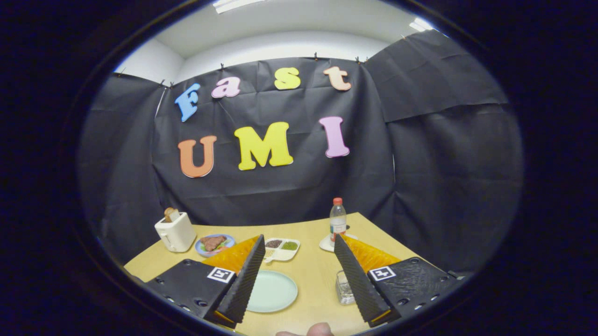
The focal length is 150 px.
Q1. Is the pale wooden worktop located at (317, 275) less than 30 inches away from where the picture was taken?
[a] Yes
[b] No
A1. a

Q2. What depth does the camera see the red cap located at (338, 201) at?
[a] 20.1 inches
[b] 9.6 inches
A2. a

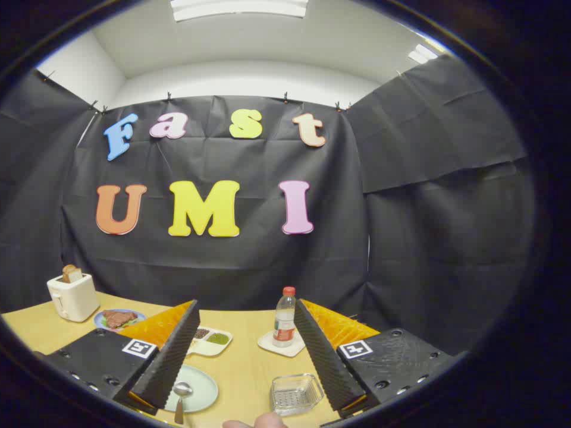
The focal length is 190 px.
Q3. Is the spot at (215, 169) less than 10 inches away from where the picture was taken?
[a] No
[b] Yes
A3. a

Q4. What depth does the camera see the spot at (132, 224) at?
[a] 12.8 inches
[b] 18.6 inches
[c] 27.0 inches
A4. c

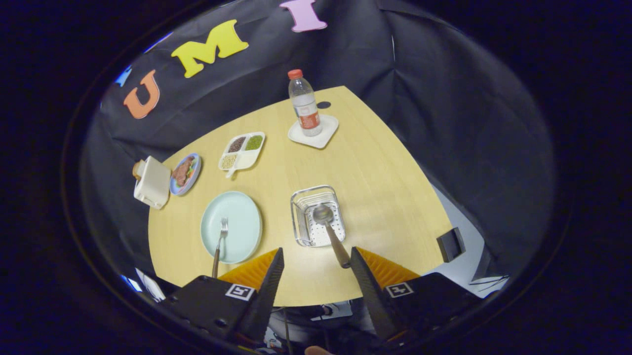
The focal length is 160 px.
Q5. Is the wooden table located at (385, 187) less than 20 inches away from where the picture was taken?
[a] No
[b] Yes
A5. b

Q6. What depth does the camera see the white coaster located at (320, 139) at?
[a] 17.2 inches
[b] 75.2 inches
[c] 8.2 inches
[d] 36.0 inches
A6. a

